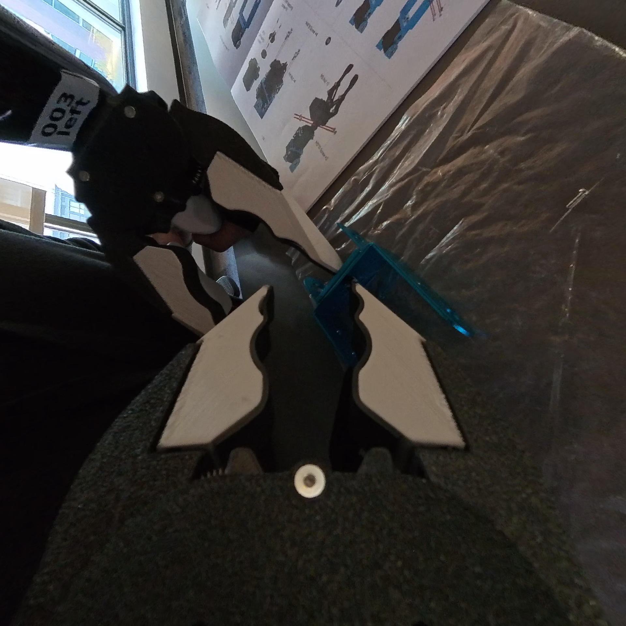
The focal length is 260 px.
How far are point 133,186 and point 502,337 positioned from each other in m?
0.204

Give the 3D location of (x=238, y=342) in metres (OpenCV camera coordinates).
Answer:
(-0.026, 0.011, 0.093)

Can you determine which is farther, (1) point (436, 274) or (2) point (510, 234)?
(1) point (436, 274)

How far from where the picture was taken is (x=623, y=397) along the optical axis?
0.094 m

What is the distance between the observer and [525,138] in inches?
4.64

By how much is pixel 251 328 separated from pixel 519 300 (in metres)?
0.116

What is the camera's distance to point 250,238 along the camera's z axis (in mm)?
257

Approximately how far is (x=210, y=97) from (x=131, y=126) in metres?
0.267

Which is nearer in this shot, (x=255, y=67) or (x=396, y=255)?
(x=396, y=255)

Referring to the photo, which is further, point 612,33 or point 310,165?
point 310,165

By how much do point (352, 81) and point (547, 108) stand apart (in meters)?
0.127

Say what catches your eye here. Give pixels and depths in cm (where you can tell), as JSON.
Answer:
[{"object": "blue metal U-shaped bracket", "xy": [342, 321]}, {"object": "printed paper sheet", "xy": [338, 84], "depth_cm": 19.3}]

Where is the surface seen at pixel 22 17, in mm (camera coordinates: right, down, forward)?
(-2224, -2266, 2012)

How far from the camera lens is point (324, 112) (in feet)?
0.658

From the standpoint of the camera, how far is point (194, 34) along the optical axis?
0.394 m

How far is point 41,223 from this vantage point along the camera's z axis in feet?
4.244

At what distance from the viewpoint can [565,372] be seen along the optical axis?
10.4 centimetres

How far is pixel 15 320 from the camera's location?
16.4cm
